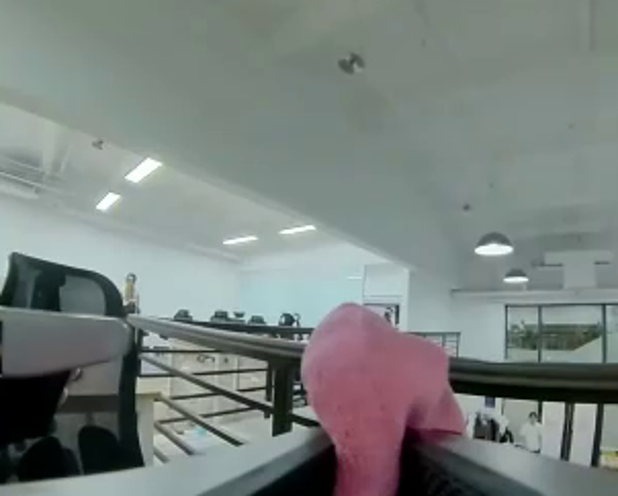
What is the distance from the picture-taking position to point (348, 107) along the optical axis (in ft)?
11.768

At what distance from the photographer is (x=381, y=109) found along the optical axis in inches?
138.12

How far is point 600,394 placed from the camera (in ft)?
1.235

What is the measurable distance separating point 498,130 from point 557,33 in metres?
1.467

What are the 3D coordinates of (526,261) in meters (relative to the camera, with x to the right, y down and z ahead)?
(4.590, 0.214, 5.523)

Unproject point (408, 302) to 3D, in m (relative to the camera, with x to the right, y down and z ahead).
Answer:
(1.786, 0.983, 5.335)

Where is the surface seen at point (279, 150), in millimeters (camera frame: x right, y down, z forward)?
(-293, -915, 2922)

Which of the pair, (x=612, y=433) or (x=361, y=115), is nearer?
(x=361, y=115)

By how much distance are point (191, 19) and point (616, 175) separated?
18.267 feet

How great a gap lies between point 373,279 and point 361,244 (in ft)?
6.652

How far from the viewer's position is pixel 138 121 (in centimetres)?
206.4

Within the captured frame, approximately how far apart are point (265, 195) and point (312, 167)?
681 millimetres

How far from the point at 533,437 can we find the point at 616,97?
724.2 cm

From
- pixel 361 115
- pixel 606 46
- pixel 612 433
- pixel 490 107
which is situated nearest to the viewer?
pixel 606 46

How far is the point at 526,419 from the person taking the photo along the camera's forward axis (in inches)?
226.99

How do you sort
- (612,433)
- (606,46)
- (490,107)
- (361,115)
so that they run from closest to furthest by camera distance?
(606,46)
(490,107)
(361,115)
(612,433)

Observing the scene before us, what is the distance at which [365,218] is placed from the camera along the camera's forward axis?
153.29 inches

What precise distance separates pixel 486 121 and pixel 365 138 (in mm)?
1524

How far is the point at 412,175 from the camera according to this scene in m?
4.643

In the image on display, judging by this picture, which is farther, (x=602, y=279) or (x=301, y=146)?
(x=602, y=279)

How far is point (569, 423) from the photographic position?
519.2cm

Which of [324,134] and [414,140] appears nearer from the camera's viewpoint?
[324,134]

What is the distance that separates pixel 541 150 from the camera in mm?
3347
